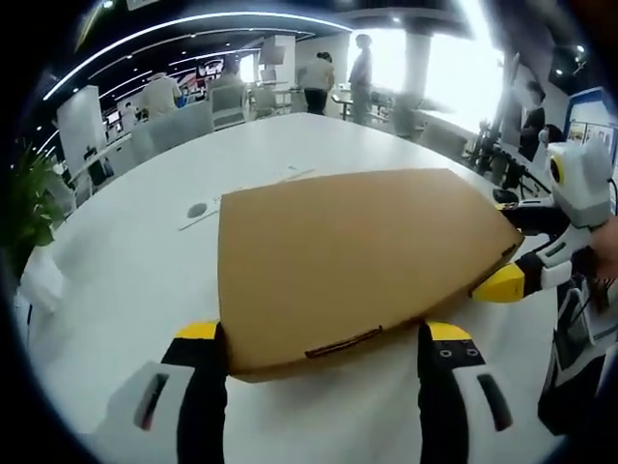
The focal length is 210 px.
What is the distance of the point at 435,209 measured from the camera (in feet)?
0.539

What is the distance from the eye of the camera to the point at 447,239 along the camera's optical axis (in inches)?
5.48

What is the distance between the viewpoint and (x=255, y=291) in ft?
0.356

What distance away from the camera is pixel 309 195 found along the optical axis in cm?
16.9

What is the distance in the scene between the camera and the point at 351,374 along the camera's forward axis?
0.490 ft

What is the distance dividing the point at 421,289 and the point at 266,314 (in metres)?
0.091

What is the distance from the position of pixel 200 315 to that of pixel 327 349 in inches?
6.61

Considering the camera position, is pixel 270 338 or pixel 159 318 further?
pixel 159 318

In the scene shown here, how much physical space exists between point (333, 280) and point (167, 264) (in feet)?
0.821

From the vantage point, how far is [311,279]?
0.115m

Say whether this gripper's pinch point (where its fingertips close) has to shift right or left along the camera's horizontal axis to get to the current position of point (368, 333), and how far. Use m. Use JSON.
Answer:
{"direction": "right", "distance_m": 0.028}

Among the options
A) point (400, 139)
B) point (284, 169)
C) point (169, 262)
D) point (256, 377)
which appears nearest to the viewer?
point (256, 377)

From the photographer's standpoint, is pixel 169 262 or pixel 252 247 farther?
pixel 169 262

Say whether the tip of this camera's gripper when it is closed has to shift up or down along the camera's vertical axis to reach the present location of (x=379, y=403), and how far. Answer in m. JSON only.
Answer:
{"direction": "down", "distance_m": 0.096}

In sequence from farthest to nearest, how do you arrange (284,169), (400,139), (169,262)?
1. (400,139)
2. (284,169)
3. (169,262)

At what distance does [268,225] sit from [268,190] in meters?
0.045

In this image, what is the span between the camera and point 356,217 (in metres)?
0.151

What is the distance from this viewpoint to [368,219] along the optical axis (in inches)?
5.93

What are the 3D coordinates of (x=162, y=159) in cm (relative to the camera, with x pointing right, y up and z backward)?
(-57.6, 28.1, -54.7)

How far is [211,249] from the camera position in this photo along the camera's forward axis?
0.251 m

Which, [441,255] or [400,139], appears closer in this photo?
[441,255]

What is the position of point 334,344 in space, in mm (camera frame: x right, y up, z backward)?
(8, -53, -89)

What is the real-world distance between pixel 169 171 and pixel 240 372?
1.974 ft

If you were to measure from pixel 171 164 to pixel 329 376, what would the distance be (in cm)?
67.9

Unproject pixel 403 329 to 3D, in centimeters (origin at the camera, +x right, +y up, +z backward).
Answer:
(5.1, -5.6, -10.7)

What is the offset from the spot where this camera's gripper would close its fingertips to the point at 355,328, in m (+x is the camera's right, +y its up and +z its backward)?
(0.021, 0.004, 0.029)

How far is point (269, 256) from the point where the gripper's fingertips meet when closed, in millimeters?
47
